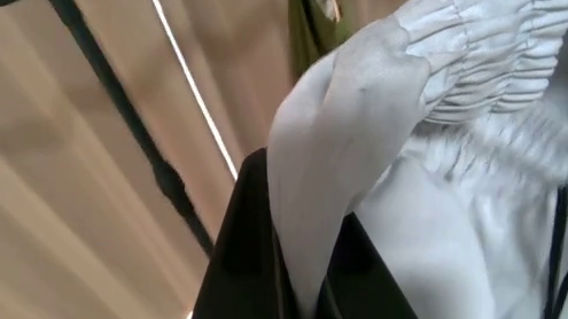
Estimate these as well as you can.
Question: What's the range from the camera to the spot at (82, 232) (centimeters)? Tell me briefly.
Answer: Estimated at 83.8 centimeters.

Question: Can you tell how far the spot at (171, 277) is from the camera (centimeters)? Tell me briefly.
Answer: The depth is 105.1 centimeters.

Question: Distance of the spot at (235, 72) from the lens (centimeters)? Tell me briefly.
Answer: Its depth is about 77.1 centimeters.

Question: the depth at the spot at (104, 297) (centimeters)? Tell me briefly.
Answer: It's 99.1 centimeters away.

